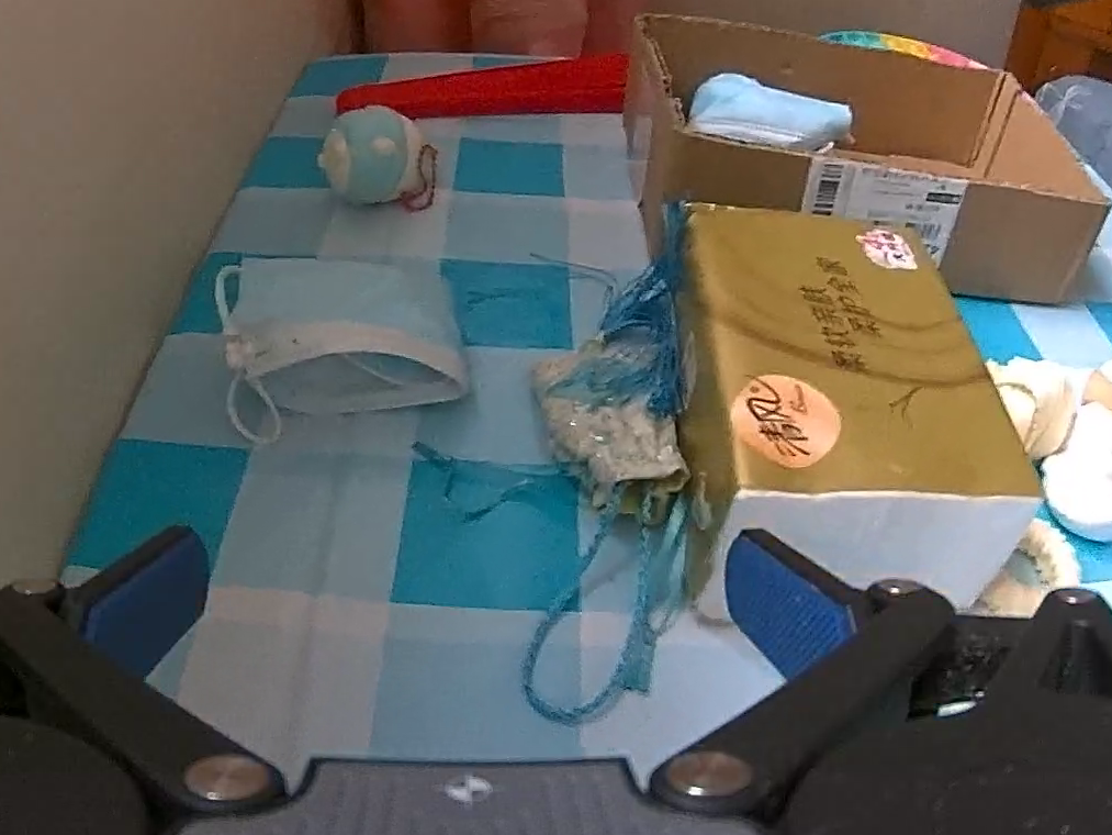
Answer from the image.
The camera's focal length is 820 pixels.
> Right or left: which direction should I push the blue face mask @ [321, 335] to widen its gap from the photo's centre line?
left
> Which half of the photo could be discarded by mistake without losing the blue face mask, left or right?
right
